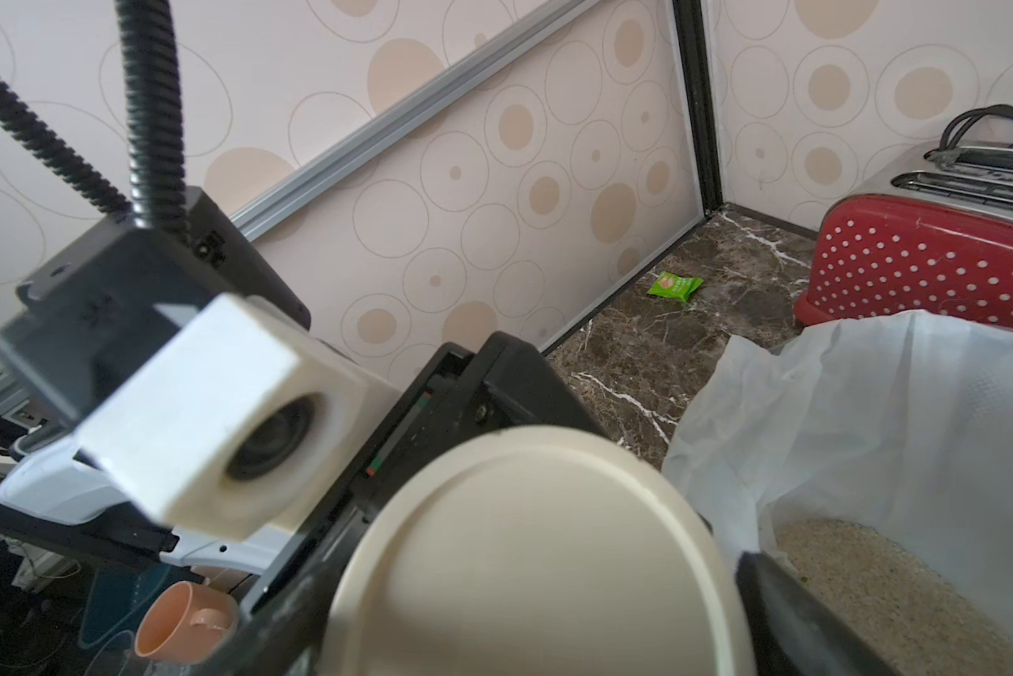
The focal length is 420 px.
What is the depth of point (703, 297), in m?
0.713
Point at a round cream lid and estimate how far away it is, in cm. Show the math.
Position in the image: (537, 591)
Edge pixels: (345, 572), (728, 572)
Apparent size = 728 - 345 = 383 px
Physical size ≈ 7.0 cm
Depth = focal length · physical size / apparent size = 420 · 7.0 / 383 = 7.7 cm
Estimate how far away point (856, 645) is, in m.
0.062
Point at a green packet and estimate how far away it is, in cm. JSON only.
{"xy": [675, 287], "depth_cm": 73.5}
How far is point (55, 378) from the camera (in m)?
0.066
